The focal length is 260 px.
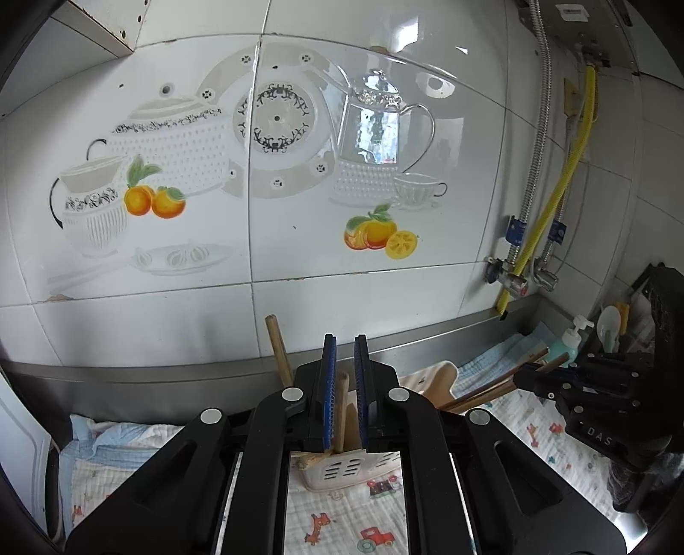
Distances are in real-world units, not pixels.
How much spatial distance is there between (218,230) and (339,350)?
0.719ft

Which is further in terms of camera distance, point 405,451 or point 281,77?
point 281,77

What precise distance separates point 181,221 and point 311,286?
0.513 feet

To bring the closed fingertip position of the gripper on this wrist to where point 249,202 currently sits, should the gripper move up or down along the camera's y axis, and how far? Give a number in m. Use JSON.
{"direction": "up", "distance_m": 0.103}

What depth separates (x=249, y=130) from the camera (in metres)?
0.195

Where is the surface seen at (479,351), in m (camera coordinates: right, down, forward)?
(0.280, 0.158, 0.484)

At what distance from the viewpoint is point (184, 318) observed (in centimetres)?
25.0

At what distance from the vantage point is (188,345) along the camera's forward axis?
0.267m

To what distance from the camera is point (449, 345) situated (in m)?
0.417

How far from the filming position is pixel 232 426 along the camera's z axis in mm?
69

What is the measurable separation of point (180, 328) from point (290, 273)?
146mm

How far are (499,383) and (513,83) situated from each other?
0.416 metres

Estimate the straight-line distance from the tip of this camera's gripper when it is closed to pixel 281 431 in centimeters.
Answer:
7.0

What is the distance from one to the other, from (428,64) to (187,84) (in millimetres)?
247

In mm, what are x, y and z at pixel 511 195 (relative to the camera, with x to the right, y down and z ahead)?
(269, -131, 351)

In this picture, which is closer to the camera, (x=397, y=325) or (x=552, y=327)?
(x=397, y=325)

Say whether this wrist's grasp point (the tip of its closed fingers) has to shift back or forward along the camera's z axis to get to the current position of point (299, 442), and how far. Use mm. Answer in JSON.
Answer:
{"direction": "back", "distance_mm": 65}

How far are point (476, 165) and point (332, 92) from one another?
212mm

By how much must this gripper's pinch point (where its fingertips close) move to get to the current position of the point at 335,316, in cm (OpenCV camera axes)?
(-1.2, 1.5, 19.7)

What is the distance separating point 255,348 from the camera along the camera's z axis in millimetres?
306

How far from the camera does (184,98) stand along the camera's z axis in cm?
15.6

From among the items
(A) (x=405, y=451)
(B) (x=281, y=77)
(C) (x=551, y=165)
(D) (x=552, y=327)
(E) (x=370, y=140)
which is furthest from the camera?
(D) (x=552, y=327)

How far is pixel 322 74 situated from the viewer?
7.47 inches

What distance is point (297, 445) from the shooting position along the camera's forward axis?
0.217ft

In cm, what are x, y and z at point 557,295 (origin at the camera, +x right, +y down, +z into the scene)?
(53.0, 4.7, 49.7)

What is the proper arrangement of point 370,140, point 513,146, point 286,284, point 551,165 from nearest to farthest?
point 370,140
point 286,284
point 513,146
point 551,165

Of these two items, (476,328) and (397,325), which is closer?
(397,325)
